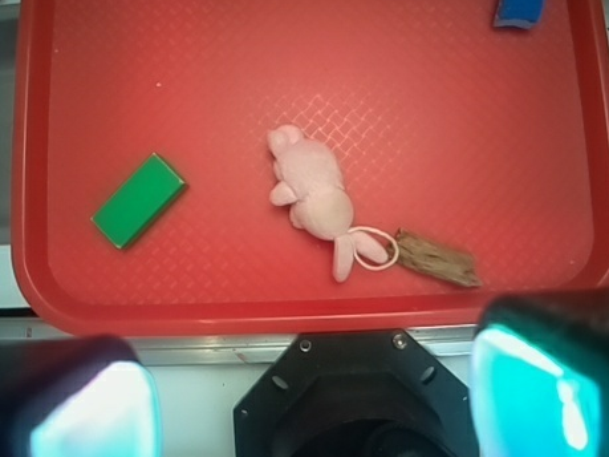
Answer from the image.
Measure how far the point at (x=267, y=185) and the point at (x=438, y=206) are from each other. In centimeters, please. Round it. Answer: 12 centimeters.
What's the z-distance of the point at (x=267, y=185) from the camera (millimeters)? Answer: 296 millimeters.
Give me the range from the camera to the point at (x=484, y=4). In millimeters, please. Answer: 298 millimeters.
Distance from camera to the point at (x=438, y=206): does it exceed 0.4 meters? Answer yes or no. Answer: No.
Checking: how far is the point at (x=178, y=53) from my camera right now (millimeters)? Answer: 301 millimeters.
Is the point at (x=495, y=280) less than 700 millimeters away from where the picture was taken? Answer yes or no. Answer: Yes.
